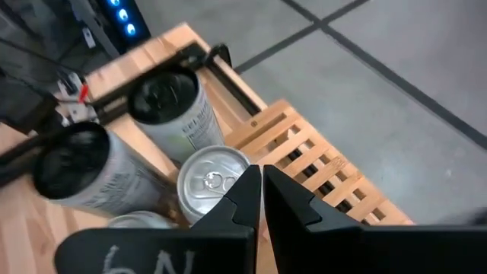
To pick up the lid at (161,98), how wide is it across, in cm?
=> About 5.2 centimeters
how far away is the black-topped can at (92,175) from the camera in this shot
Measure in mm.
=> About 153 millimeters
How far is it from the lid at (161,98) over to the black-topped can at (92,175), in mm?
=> About 66 millimeters
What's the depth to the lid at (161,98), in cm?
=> About 17.4 centimeters
